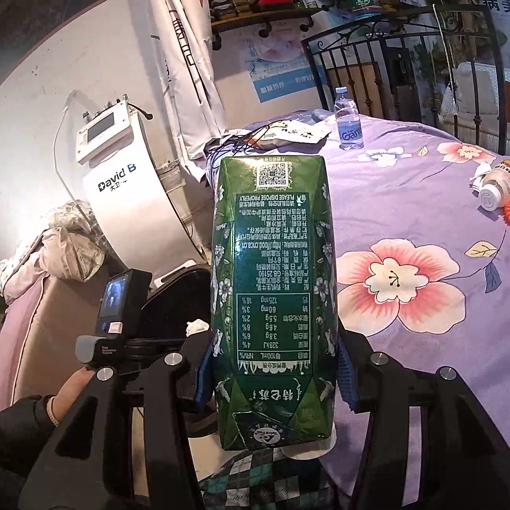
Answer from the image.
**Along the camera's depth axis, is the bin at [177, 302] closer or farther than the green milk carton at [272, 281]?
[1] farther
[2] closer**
[1] farther

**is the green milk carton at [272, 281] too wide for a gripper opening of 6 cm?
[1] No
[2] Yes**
[1] No

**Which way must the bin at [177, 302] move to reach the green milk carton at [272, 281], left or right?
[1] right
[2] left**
[1] right

